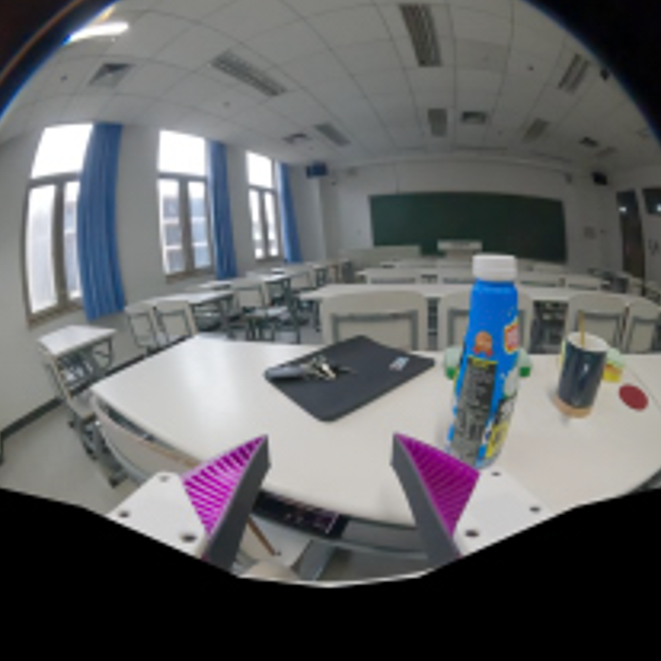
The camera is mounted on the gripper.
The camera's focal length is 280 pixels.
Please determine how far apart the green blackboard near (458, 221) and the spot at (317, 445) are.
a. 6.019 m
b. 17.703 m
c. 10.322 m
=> a
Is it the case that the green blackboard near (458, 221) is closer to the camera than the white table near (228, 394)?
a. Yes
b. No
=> b
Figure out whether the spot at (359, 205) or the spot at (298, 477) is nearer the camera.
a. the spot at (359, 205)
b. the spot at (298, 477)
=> b
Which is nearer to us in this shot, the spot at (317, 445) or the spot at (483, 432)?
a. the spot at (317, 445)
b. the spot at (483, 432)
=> b
